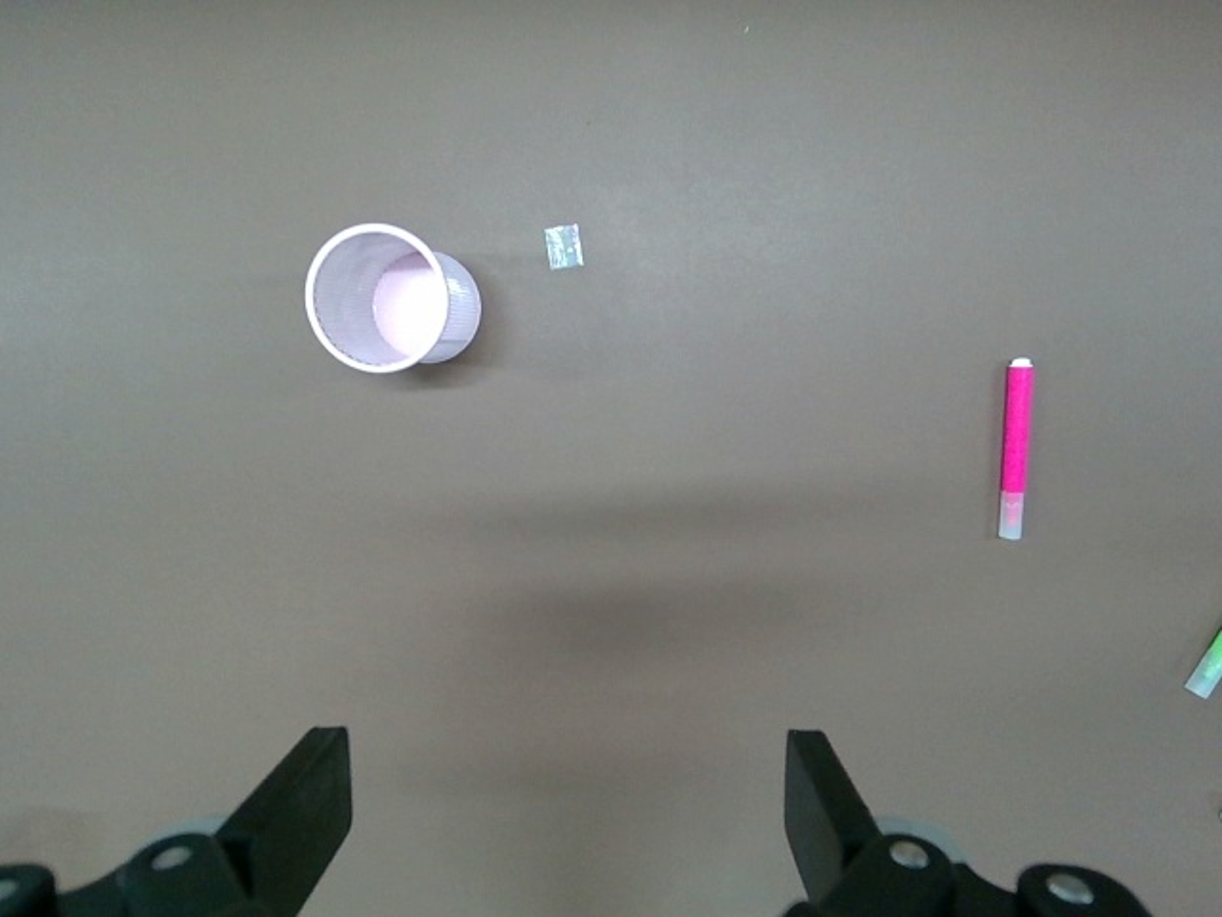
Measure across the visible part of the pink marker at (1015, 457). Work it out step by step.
Real span ≈ 13.3 cm
Edges: (1011, 539), (1021, 358)
Apparent span = √((1021 - 1011)² + (539 - 358)²) = 181 px
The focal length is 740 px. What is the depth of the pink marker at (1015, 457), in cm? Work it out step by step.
Depth = focal length · real span / apparent span = 740 · 13.3 / 181 = 54.4 cm
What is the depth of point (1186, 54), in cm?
47.8
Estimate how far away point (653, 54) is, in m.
0.49
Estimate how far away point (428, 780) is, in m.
0.61
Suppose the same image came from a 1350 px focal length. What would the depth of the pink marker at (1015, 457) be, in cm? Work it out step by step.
Depth = focal length · real span / apparent span = 1350 · 13.3 / 181 = 99.2 cm
